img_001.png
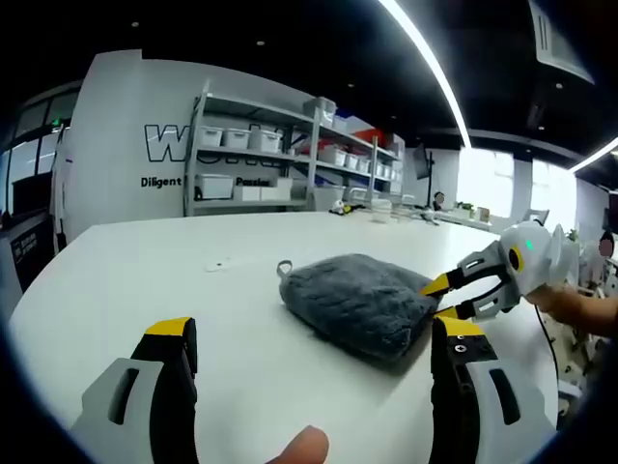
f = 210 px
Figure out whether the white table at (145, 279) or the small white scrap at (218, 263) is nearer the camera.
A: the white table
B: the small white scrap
A: the white table
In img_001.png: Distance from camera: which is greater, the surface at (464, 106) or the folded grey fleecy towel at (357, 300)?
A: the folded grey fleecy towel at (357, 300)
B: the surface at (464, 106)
B: the surface at (464, 106)
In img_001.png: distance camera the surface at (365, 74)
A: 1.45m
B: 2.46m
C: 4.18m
B: 2.46m
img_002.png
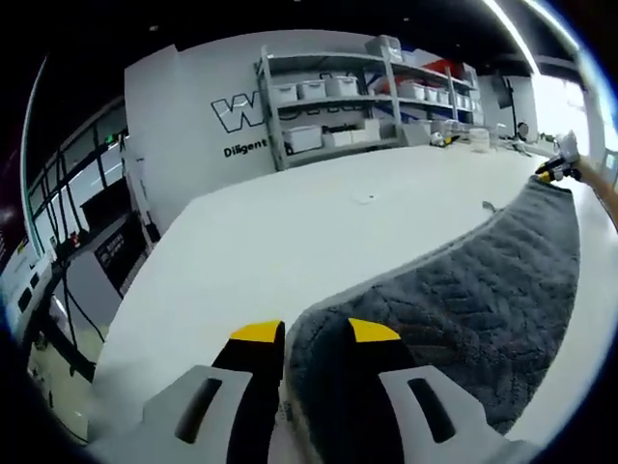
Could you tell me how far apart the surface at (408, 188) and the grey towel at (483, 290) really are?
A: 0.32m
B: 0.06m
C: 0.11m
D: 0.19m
A: 0.32m
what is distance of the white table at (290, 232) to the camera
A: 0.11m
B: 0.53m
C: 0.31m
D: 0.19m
C: 0.31m
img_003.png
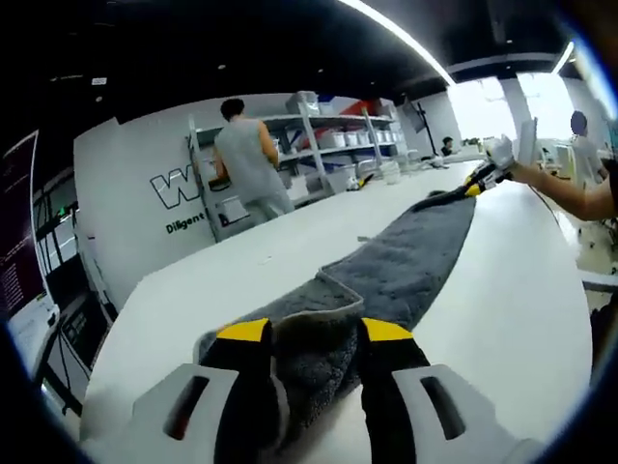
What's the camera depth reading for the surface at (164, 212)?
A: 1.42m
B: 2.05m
B: 2.05m
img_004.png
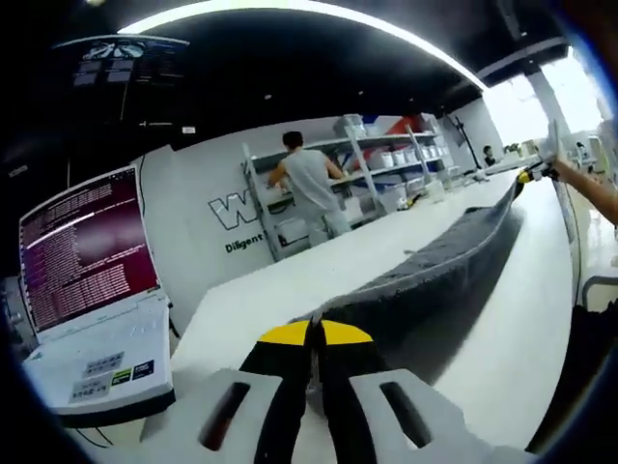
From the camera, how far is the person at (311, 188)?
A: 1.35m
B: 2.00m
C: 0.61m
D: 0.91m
B: 2.00m
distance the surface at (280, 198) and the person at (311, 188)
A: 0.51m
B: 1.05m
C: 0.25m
A: 0.51m
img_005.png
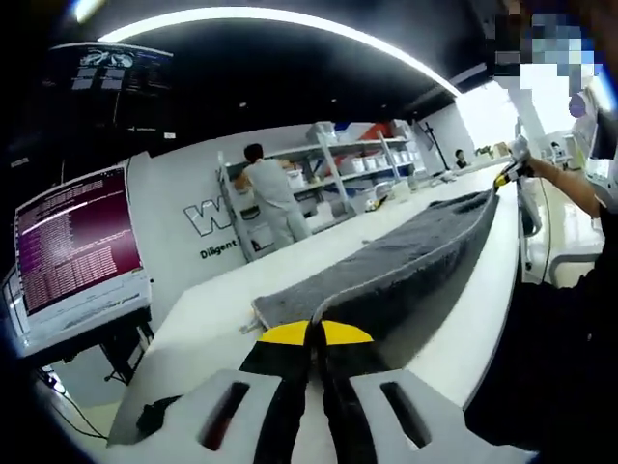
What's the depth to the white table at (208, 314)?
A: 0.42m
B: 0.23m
A: 0.42m
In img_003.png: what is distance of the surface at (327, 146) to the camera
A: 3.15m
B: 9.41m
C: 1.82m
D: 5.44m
A: 3.15m
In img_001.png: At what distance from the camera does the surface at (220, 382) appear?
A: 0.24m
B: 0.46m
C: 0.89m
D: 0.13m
D: 0.13m
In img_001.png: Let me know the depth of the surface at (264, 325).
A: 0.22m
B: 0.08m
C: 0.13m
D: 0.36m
A: 0.22m
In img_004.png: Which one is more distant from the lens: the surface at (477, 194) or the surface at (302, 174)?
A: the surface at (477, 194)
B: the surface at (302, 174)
B: the surface at (302, 174)
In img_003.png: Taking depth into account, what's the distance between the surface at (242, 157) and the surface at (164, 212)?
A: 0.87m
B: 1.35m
B: 1.35m
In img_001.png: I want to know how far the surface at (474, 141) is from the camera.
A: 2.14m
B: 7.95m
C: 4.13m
C: 4.13m
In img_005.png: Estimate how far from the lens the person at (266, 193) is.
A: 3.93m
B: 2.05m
B: 2.05m
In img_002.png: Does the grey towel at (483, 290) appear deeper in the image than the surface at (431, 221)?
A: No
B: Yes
A: No
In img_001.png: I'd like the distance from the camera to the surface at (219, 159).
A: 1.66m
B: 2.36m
B: 2.36m
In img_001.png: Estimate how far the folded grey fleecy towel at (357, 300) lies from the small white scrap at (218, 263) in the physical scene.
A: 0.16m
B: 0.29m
B: 0.29m
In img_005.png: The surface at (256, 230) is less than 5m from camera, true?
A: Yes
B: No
A: Yes
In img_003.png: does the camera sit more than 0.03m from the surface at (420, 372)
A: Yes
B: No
A: Yes
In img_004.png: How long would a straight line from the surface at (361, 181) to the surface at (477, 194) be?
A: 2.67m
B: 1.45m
A: 2.67m
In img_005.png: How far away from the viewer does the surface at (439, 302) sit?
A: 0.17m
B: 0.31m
A: 0.17m
